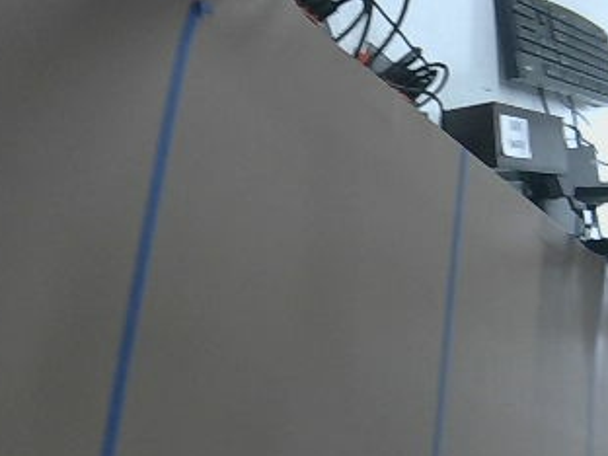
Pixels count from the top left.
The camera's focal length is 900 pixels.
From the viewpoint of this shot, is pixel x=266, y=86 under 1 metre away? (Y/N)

Y

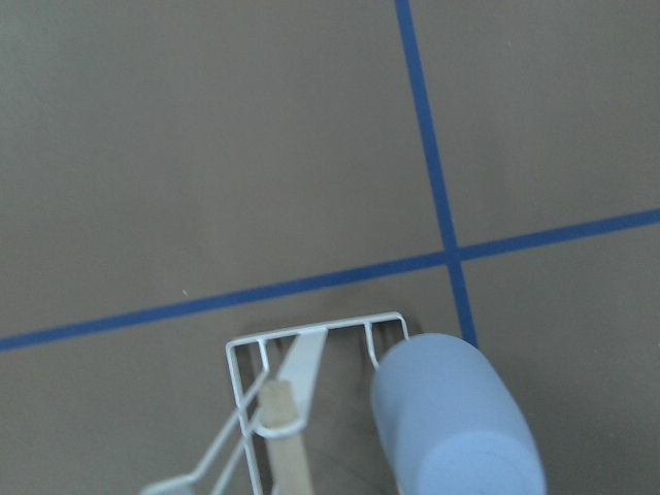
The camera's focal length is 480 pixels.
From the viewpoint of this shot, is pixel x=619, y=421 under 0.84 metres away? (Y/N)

Y

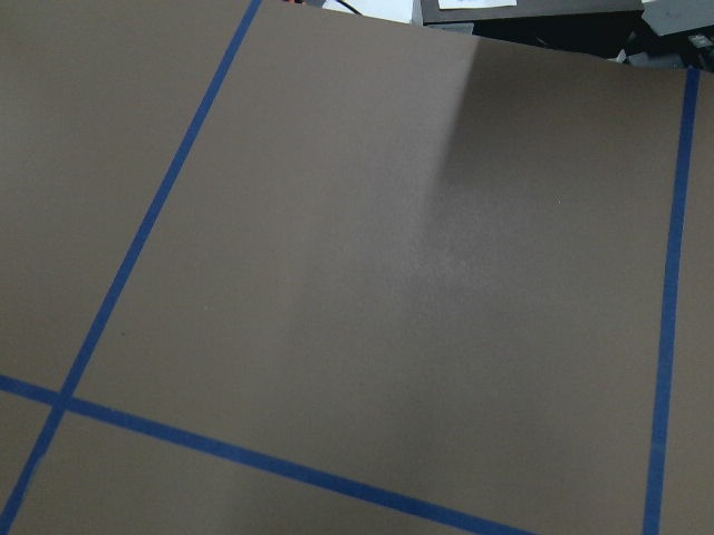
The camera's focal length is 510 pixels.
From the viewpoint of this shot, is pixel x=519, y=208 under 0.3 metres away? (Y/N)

N

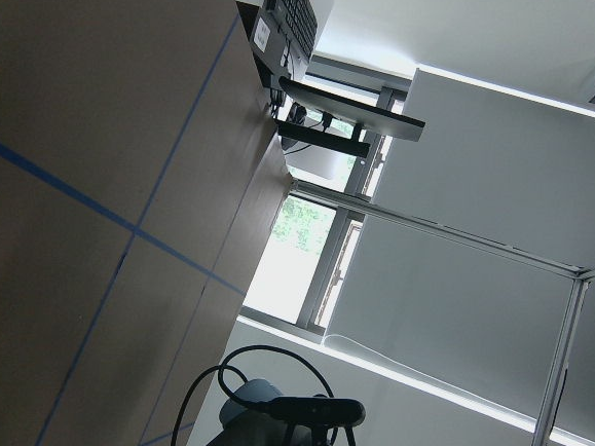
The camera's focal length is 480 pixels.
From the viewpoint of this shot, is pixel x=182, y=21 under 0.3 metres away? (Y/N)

N

